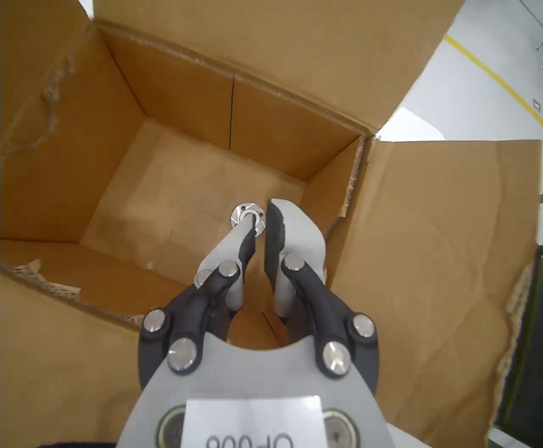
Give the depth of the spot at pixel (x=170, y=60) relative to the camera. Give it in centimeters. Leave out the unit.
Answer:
19.6
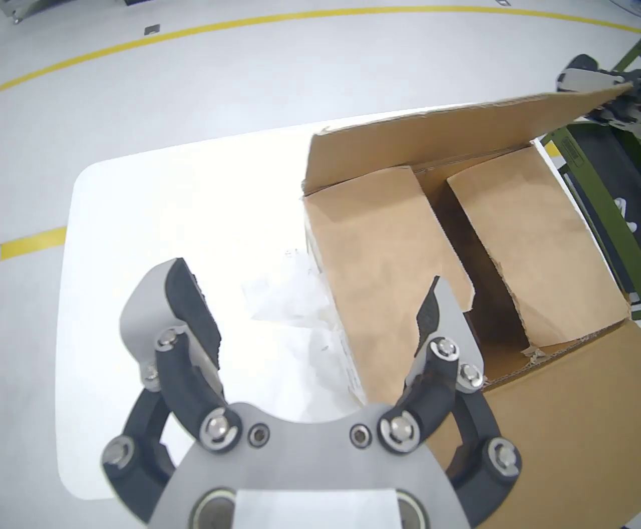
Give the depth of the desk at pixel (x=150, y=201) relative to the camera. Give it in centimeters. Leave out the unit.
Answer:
44.0
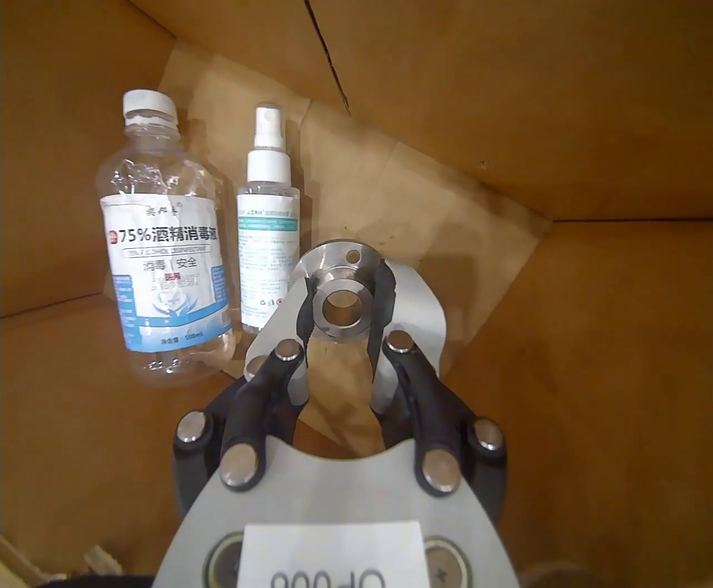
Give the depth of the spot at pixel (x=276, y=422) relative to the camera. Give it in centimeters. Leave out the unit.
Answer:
7.2
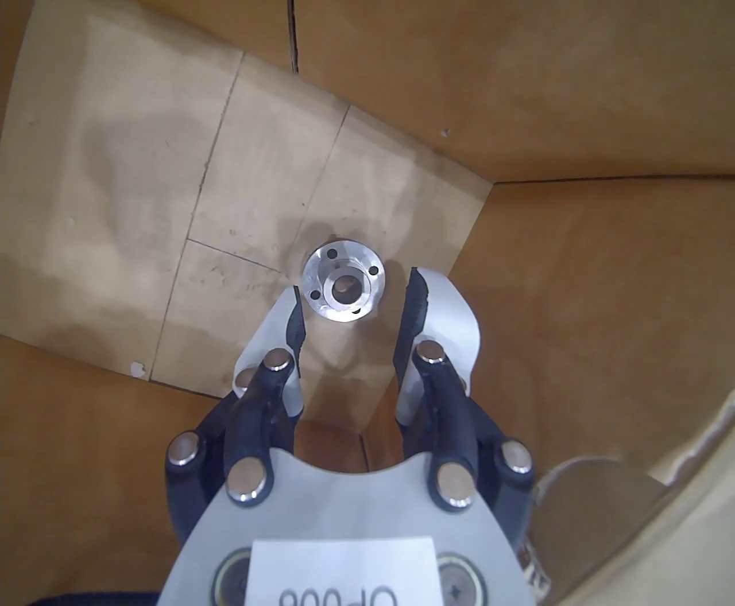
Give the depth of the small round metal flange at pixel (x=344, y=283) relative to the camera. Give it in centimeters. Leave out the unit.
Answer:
18.4
